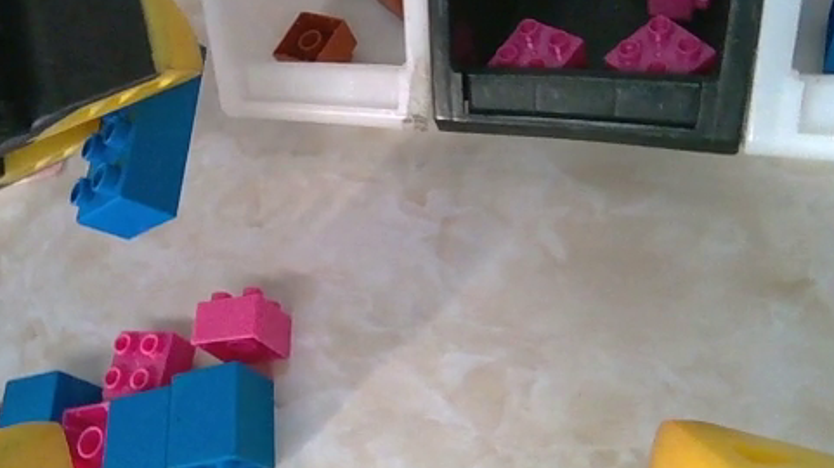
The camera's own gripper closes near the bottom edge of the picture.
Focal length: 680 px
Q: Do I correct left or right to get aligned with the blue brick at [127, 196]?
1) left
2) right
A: 1) left
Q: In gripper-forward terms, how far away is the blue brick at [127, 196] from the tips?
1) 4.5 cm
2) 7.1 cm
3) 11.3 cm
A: 3) 11.3 cm
